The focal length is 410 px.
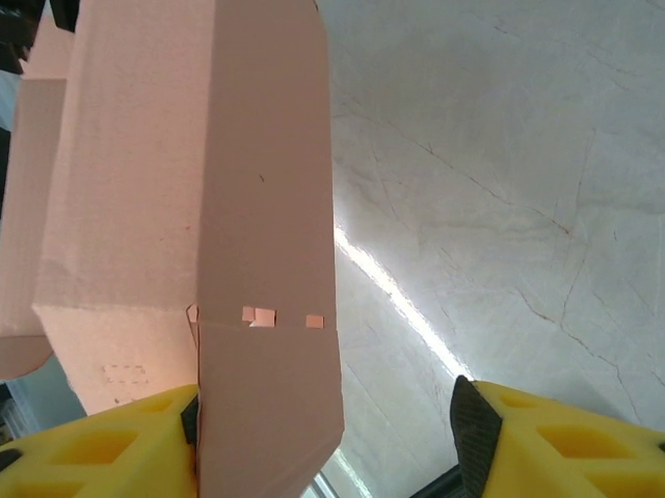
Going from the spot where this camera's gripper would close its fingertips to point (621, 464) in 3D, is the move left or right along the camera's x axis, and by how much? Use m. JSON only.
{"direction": "right", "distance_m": 0.040}

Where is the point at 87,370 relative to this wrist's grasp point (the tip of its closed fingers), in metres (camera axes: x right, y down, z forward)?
(-0.058, -0.007, 0.003)

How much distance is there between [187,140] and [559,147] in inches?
8.72

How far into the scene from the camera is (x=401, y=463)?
0.32 metres

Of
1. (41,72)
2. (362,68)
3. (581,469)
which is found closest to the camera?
(581,469)

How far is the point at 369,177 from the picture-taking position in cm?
29.8

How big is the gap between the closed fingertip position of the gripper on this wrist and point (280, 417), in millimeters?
25

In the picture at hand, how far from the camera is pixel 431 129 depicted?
0.886 feet

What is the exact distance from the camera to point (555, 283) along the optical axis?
0.24 m

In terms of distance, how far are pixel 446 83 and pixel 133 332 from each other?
245mm

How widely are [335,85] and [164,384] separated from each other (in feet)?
0.86

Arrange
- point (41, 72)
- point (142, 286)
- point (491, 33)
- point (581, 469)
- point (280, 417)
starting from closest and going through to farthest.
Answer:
point (581, 469)
point (142, 286)
point (280, 417)
point (41, 72)
point (491, 33)

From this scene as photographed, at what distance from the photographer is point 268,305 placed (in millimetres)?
111

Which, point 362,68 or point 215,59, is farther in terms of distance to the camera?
point 362,68

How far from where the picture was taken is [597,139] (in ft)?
0.73

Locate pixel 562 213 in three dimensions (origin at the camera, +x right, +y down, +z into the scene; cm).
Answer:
(13.8, -2.2, 23.8)

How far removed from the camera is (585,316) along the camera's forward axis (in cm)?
23.9

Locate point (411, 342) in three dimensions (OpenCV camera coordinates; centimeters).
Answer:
(6.2, 6.8, 29.8)

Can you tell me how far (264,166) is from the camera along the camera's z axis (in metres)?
0.12

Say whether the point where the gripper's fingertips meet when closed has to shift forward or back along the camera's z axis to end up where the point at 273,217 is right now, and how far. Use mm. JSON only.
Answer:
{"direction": "forward", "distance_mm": 26}

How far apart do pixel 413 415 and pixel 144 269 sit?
272 millimetres

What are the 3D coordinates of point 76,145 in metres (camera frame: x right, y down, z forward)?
(-0.056, -0.024, 0.091)

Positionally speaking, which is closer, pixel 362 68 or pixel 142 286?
pixel 142 286

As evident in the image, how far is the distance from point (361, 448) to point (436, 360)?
10.8 cm

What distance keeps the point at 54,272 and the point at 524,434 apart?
3.72 inches

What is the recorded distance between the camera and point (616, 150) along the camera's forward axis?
0.722 feet
